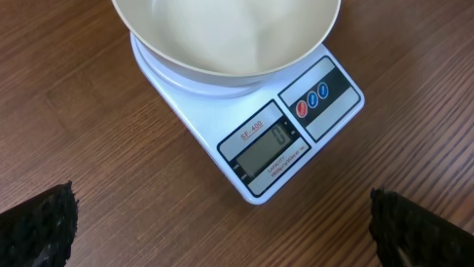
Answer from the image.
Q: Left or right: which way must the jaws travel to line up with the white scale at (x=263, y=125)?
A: Right for the white scale.
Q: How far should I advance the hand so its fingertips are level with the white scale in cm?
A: 16.4 centimeters.
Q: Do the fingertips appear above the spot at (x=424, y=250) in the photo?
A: Yes.
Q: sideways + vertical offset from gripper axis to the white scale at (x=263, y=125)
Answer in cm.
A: You'd move 2.9 centimeters right and 7.5 centimeters down.
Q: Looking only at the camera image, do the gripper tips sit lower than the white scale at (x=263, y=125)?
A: Yes.
